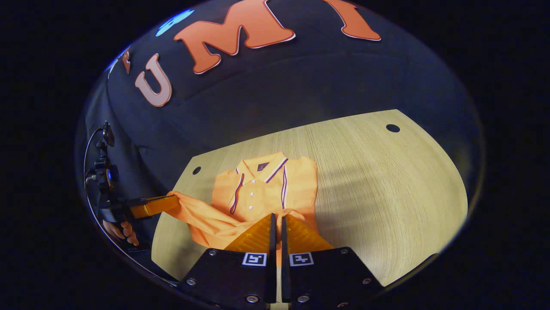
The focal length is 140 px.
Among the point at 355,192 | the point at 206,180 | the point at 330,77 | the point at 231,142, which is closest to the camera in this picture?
the point at 355,192

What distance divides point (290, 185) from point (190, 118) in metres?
0.51

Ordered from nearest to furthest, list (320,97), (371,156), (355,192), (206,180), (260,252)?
(260,252)
(355,192)
(371,156)
(320,97)
(206,180)

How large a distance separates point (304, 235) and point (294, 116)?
1.539ft

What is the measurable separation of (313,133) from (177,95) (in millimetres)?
557

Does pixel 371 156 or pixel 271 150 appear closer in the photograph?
pixel 371 156

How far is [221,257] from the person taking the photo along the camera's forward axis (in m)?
0.06

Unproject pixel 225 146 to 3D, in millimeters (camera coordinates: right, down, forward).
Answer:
(-245, -65, 633)

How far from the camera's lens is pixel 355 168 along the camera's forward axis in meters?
0.29

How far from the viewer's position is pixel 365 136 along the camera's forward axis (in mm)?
363

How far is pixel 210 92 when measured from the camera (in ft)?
1.29

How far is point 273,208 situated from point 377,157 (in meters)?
0.30

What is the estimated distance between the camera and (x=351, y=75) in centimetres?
32.2

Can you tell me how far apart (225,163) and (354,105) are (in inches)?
22.02

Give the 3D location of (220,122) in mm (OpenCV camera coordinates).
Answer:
(-225, -168, 511)

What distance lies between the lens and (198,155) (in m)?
0.67

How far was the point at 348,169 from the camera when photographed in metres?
0.30

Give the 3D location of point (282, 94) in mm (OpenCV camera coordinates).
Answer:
(23, -241, 413)

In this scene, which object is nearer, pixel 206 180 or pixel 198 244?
pixel 198 244

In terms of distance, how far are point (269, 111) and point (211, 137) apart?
1.001 feet

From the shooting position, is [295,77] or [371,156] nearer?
[371,156]

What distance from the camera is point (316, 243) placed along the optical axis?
83mm

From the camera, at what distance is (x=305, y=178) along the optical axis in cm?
31.3
